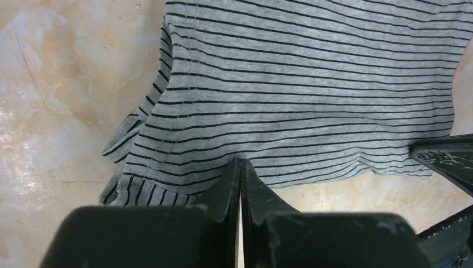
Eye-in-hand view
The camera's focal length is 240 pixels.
Along the approach direction, how far must the gripper still advance to reach the striped underwear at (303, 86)? [cm]
4.5 centimeters

Please say whether the striped underwear lies to the right of the robot's hand. (yes/no)
yes

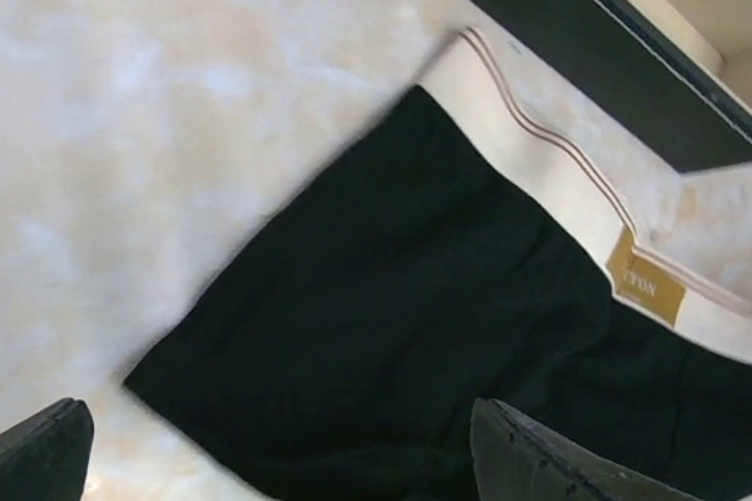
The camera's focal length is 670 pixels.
Along the approach direction, how far must the gripper still advance to reach the gold label? [cm]
13.7 centimeters

Please say whether the gold label lies to the right of the robot's hand. (yes/no)
yes

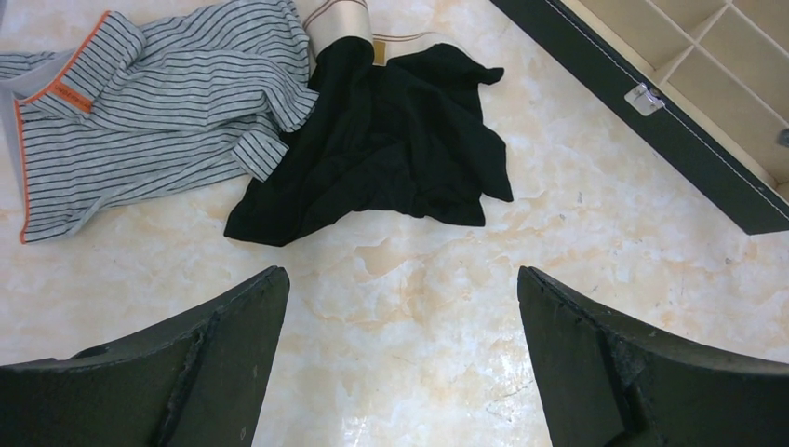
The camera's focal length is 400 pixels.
Along the approach direction, how far must the gripper still advance to reach the orange label at (70, 95)? [cm]
18.2 centimeters

Please say whether the orange label at (70, 95) lies to the right of the robot's hand. (yes/no)
no

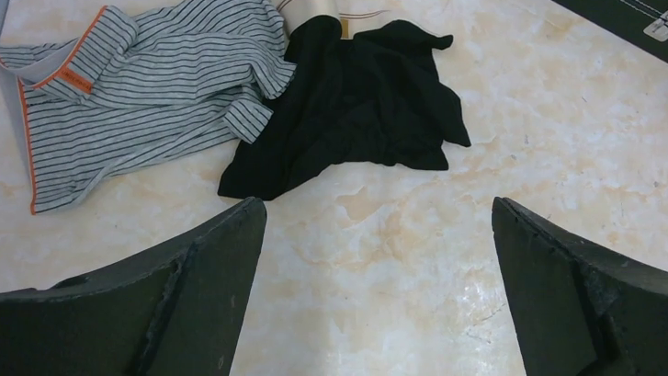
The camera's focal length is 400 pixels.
Along the approach direction, how far must the gripper still advance to reach the orange label at (68, 74)? [cm]
17.8 centimeters

Please say whether the orange label at (68, 74) lies to the right of the robot's hand. (yes/no)
no

